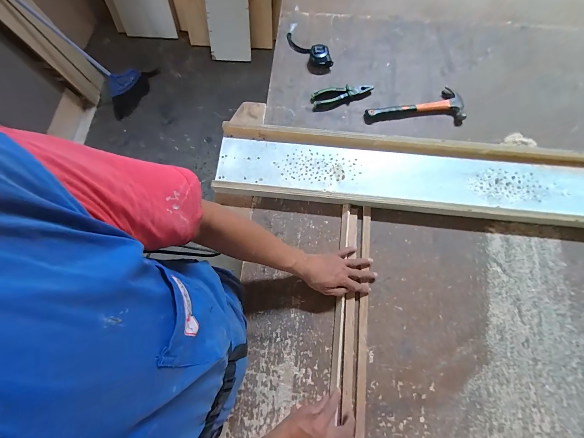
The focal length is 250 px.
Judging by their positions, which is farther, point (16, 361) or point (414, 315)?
point (414, 315)

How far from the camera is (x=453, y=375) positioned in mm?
547

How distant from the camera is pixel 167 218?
30.2 cm

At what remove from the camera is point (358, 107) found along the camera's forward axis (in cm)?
70.9

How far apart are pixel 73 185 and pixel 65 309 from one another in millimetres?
92

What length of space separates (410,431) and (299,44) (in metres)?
1.02

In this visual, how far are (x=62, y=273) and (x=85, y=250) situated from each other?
0.02 metres

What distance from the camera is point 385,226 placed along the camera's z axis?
631 millimetres

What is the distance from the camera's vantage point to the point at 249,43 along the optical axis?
1619mm

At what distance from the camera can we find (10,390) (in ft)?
0.42

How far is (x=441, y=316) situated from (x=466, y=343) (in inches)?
2.93

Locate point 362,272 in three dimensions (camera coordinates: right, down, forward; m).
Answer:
(0.165, 0.126, 0.586)

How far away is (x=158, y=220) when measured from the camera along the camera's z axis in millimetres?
288

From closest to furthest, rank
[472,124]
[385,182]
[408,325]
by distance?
[408,325]
[385,182]
[472,124]

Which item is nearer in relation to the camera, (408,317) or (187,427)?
(187,427)

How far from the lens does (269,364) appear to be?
562mm

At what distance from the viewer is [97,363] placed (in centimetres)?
16.7

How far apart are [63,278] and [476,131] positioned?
90.3cm

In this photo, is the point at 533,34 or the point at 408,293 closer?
the point at 408,293

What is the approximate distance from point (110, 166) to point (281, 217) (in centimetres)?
43.5

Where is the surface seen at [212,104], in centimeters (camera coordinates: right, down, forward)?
(-54.1, -77.6, 168.9)

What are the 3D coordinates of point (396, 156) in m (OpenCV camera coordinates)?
(0.271, -0.162, 0.647)

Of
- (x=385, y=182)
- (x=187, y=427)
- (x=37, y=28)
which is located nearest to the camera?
(x=187, y=427)
